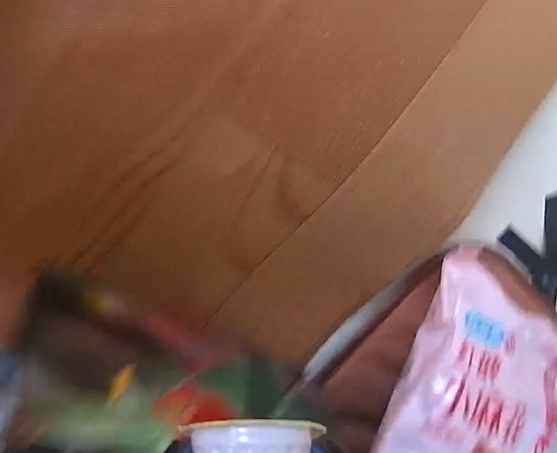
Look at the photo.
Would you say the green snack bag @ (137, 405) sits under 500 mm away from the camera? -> Yes
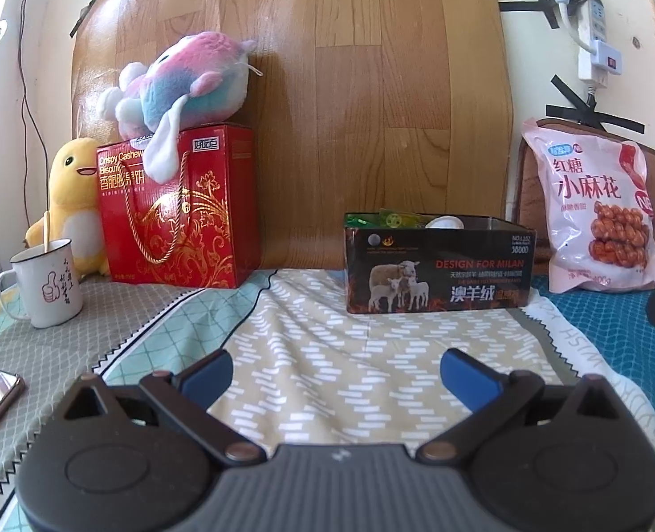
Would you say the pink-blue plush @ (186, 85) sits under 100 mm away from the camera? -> No
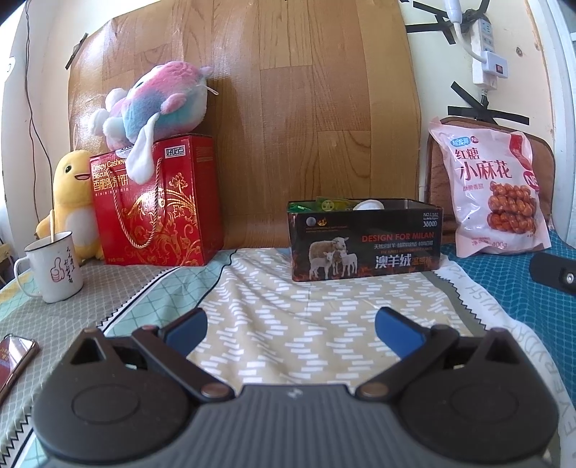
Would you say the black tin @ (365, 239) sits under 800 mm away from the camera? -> Yes
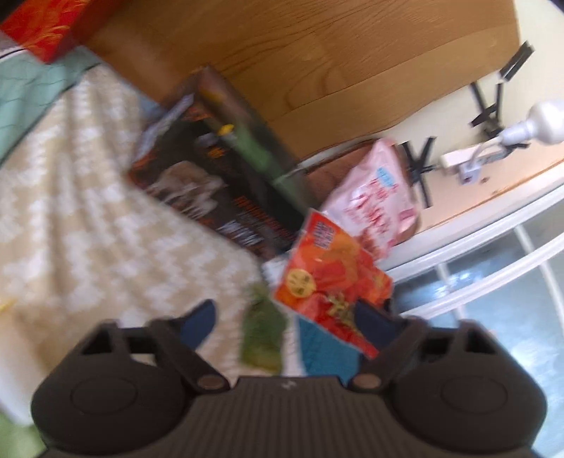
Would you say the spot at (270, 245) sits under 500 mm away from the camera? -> Yes
